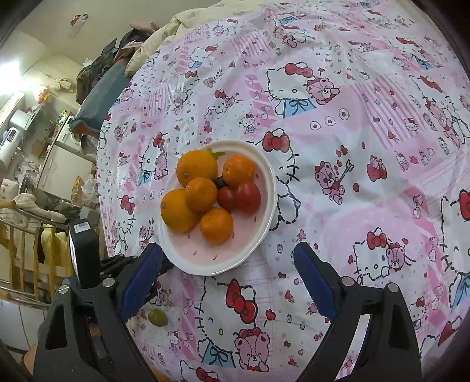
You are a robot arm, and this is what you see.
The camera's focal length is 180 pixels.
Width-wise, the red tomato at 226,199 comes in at 25 millimeters.
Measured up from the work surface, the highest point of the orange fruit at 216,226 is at 20 millimeters.
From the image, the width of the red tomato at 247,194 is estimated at 30 millimeters.
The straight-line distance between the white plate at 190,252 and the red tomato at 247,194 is 119 millimeters.
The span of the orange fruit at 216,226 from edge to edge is 44 millimeters.
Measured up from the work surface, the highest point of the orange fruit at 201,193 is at 37 millimeters.
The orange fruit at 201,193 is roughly 42 millimeters across.
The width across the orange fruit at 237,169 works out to 42 millimeters.
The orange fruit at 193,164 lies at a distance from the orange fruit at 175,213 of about 72 millimeters.
